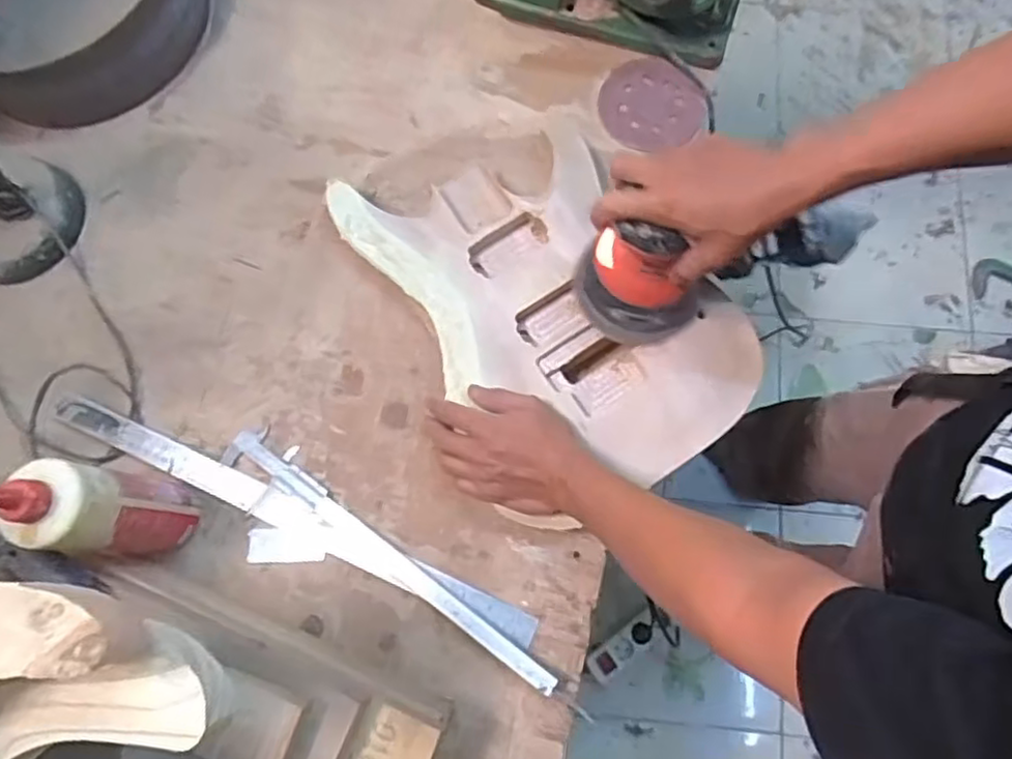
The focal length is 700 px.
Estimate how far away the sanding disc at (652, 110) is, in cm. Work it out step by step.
Endpoints: (596, 104), (707, 105)
True size ≈ 12.9 cm
Size in the image = √((707 − 596)² + (105 − 104)²) = 111 px
Depth = focal length × true size ÷ size in the image = 700 × 12.9 ÷ 111 = 81.4 cm
